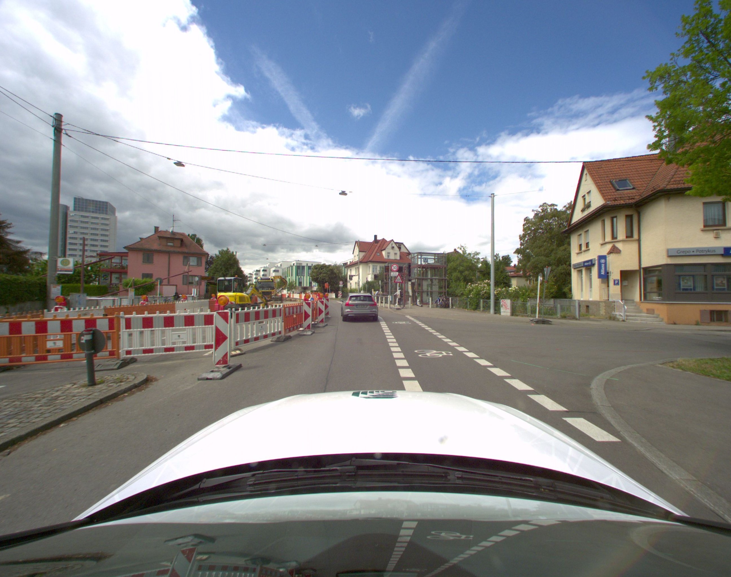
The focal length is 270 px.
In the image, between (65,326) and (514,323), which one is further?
(514,323)

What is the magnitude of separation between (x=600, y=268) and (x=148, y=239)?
53.1m

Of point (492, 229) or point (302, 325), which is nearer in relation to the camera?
point (302, 325)

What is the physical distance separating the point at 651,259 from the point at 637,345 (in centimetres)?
1315

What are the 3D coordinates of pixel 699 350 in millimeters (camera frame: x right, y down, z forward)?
(9238, 1757, 7689)

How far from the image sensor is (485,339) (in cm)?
872

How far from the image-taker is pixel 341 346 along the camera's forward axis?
24.9 feet

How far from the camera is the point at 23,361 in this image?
551 cm

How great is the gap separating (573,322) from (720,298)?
7.89 m

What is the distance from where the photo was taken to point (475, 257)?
39581 millimetres

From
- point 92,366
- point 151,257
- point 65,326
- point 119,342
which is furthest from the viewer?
point 151,257

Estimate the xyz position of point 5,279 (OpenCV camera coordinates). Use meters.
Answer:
(-18.19, -0.39, 13.61)

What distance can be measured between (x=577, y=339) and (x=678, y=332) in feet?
23.0

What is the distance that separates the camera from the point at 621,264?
1804 cm

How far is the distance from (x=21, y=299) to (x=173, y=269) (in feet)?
91.0

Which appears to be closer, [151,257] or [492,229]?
[492,229]

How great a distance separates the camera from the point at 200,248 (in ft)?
141

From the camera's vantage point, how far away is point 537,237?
44.9 meters

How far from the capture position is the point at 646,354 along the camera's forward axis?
22.4ft

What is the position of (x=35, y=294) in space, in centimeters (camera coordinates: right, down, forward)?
(-1846, 43, 1506)

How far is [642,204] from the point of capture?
57.3ft

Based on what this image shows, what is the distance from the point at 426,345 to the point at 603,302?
18992 mm

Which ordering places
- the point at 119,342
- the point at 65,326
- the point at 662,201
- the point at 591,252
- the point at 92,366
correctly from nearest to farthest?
1. the point at 92,366
2. the point at 65,326
3. the point at 119,342
4. the point at 662,201
5. the point at 591,252
